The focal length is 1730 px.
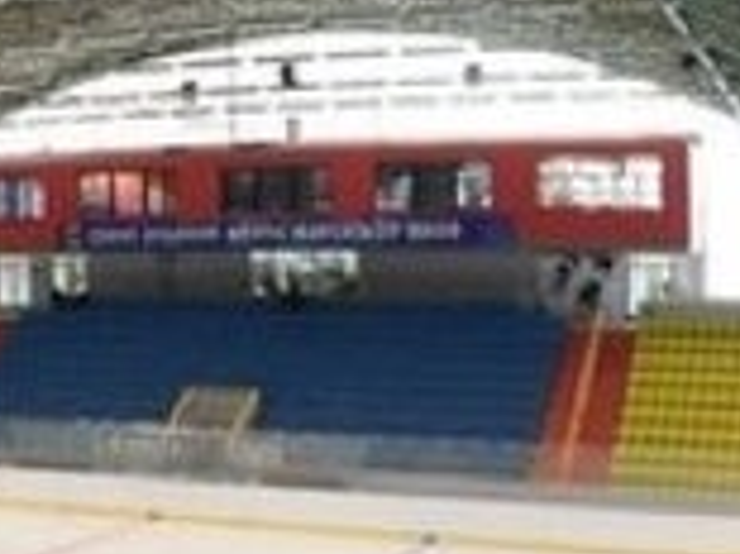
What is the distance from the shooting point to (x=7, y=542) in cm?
2605

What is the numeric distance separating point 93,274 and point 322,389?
9024 mm

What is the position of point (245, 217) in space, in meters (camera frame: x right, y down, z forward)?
(-2.49, -1.19, 35.04)

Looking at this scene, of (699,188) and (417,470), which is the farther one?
(699,188)

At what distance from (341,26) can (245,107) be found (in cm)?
887

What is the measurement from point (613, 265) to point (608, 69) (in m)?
9.85

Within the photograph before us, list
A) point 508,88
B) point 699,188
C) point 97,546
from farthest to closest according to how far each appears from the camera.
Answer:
point 508,88 → point 699,188 → point 97,546

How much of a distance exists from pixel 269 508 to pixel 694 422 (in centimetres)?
811

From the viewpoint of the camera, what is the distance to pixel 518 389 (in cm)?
3348

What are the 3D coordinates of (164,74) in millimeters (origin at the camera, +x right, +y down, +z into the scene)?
(-5636, -5601, 48197)

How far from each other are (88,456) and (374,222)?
8021 mm

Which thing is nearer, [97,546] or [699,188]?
[97,546]

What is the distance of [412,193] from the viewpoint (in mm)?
34426

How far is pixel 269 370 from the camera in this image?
35.0 m

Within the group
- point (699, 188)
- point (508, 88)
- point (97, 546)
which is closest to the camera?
point (97, 546)

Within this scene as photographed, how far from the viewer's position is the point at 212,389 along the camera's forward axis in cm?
3433

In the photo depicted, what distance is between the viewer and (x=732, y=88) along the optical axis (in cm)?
3385

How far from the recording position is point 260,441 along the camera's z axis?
93.1 ft

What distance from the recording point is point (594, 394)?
109 feet

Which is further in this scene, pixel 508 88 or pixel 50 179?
pixel 508 88

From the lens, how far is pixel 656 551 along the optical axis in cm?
2626

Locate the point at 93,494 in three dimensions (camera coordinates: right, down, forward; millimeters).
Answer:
(-4593, 3649, 28983)

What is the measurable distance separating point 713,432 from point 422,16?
12017mm
